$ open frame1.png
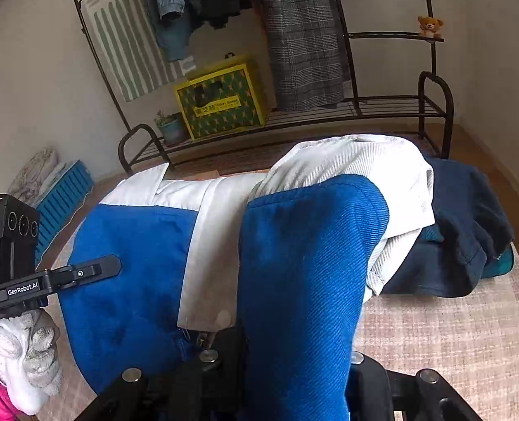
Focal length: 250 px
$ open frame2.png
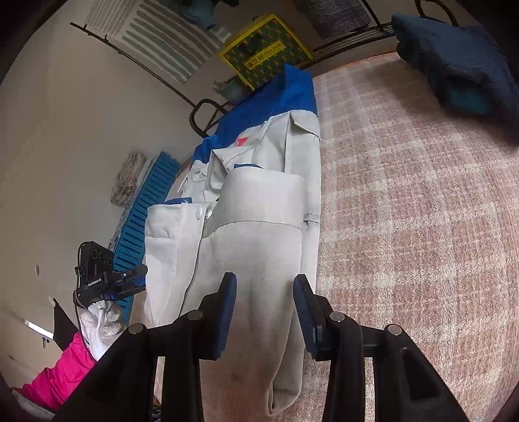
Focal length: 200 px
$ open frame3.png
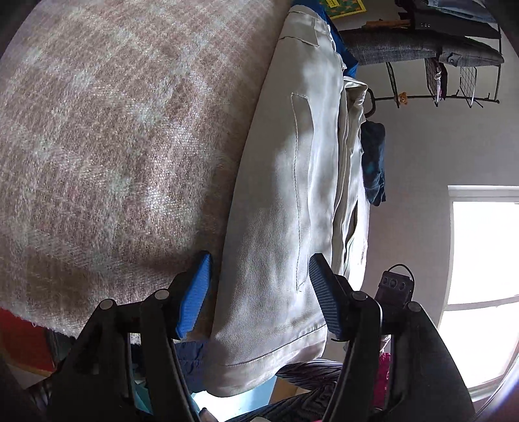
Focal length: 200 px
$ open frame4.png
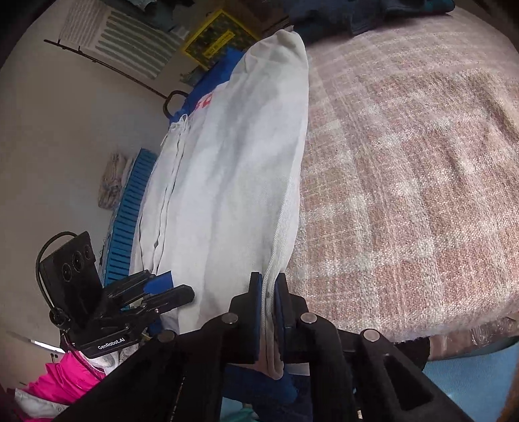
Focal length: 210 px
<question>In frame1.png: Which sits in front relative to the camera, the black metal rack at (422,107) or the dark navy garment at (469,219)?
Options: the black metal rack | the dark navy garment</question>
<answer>the dark navy garment</answer>
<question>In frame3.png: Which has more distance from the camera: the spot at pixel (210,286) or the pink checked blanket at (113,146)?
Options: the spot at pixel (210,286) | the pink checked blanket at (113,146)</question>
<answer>the spot at pixel (210,286)</answer>
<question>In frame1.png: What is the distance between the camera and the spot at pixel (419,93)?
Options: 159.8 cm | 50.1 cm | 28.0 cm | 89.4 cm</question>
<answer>89.4 cm</answer>
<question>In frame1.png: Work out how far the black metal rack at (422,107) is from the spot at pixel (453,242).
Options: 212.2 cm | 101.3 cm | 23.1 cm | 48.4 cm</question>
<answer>101.3 cm</answer>
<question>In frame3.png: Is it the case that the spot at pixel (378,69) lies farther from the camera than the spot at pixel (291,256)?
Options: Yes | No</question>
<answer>Yes</answer>
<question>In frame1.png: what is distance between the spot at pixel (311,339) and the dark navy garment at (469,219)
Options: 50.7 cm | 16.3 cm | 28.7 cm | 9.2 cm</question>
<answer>28.7 cm</answer>
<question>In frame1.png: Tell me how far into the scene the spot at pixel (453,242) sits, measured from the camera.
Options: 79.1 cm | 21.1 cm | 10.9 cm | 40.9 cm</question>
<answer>21.1 cm</answer>
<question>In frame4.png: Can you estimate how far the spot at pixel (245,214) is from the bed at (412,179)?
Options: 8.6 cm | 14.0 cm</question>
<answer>14.0 cm</answer>
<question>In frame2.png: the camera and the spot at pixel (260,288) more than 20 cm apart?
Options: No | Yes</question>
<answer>No</answer>
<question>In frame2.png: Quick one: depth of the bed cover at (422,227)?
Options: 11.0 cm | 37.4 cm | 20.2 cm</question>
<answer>11.0 cm</answer>
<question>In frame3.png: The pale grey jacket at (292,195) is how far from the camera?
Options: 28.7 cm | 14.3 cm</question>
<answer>14.3 cm</answer>
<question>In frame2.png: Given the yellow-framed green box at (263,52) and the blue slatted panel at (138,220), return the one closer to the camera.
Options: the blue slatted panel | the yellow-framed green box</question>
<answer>the yellow-framed green box</answer>
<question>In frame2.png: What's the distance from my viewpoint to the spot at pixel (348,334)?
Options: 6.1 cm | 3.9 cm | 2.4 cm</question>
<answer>6.1 cm</answer>
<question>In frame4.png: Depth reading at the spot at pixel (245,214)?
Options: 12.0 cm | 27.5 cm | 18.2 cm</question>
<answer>18.2 cm</answer>
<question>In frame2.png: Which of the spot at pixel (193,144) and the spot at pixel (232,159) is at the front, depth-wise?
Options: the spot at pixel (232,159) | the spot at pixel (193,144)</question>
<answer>the spot at pixel (232,159)</answer>
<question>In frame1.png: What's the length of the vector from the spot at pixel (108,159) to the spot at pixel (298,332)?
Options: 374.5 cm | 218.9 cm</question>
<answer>218.9 cm</answer>
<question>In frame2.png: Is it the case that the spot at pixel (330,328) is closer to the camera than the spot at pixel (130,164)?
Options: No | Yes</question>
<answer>Yes</answer>
